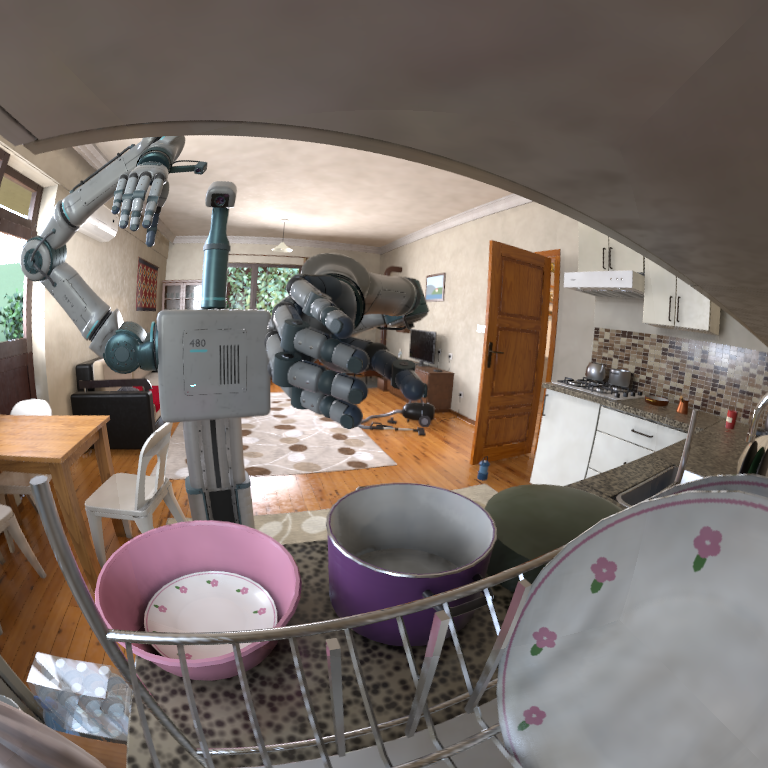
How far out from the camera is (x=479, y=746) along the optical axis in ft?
0.588

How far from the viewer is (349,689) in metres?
0.258

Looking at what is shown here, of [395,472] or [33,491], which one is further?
[395,472]

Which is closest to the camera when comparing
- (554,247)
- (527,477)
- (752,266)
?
(752,266)

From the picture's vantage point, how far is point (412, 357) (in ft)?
18.794

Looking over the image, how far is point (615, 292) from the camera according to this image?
79.77 inches

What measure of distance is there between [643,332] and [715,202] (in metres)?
2.625

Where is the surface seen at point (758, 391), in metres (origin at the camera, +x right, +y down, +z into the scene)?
(2.268, 0.045, 1.232)

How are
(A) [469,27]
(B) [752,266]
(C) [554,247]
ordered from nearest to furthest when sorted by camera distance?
(A) [469,27] → (B) [752,266] → (C) [554,247]

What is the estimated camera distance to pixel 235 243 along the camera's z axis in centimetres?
625.1

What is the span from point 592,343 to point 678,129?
116.43 inches

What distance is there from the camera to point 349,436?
3.719 metres

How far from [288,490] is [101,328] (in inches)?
83.10

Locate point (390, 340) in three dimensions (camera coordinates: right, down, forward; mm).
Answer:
(131, -876, 6988)

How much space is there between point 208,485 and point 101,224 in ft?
10.743

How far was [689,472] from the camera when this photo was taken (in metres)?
0.769

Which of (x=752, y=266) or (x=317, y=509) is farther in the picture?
(x=317, y=509)

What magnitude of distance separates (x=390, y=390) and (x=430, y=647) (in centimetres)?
586.3

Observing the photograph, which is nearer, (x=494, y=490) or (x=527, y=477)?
(x=494, y=490)

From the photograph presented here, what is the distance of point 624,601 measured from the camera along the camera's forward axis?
9.5 centimetres

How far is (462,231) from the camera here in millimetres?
4518

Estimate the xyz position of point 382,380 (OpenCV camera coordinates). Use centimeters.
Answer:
(-2.7, -6.2, 621.0)

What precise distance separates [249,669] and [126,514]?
140.4cm
